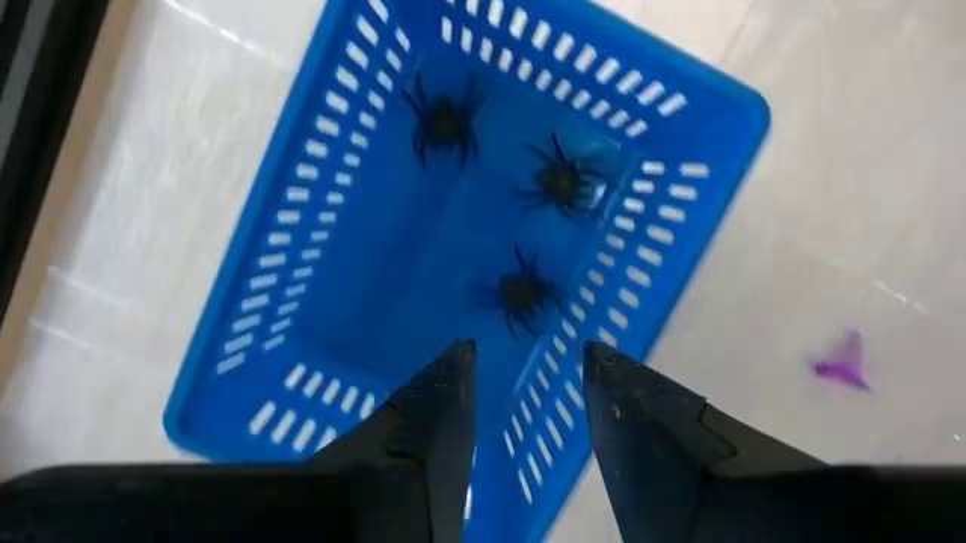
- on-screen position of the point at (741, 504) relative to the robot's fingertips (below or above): Below.
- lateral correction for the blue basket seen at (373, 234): Left.
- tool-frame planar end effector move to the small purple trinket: Right by 13.3cm, down by 4.8cm.
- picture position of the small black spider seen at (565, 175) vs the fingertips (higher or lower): Higher.
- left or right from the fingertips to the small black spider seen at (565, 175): Right.
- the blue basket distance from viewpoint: 18.0cm.
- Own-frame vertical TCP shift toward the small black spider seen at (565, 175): Up.
